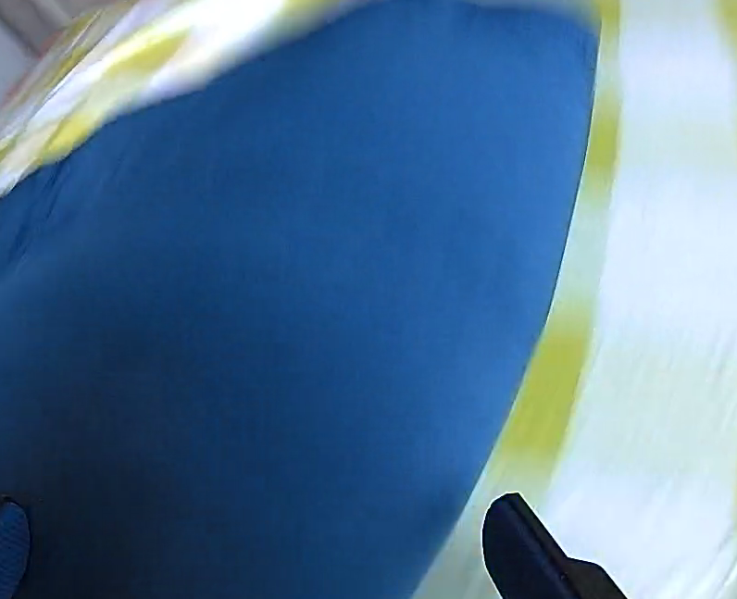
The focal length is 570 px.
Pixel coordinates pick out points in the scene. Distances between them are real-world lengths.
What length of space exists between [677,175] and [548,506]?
12.6 cm

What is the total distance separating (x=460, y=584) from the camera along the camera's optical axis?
13.4cm

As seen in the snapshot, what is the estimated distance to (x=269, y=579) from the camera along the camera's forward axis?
0.337ft

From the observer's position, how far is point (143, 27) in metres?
0.425

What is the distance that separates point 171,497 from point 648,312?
0.141 metres

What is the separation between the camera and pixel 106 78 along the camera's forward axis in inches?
15.91

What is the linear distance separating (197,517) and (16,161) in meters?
0.386

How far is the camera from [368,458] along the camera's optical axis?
0.119 meters

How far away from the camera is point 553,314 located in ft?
0.573

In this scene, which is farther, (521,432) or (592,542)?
(521,432)

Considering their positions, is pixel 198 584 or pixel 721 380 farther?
pixel 721 380

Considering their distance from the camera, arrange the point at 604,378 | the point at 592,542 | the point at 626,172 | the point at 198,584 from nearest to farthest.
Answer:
the point at 198,584 < the point at 592,542 < the point at 604,378 < the point at 626,172

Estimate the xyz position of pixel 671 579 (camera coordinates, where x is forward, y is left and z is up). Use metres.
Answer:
(0.116, -0.079, -0.065)

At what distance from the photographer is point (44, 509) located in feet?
0.336

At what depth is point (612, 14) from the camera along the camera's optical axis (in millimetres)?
260

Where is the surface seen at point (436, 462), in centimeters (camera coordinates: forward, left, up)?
(12.6, -1.6, -3.6)

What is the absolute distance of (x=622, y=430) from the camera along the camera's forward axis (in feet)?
0.470

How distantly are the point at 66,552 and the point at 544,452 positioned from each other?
123 millimetres

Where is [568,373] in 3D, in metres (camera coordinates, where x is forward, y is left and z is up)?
(0.161, -0.059, -0.020)

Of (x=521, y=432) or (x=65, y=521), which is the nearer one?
(x=65, y=521)

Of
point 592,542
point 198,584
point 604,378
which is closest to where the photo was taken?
point 198,584

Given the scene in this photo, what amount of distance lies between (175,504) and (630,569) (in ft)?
0.362

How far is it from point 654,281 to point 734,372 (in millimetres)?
39
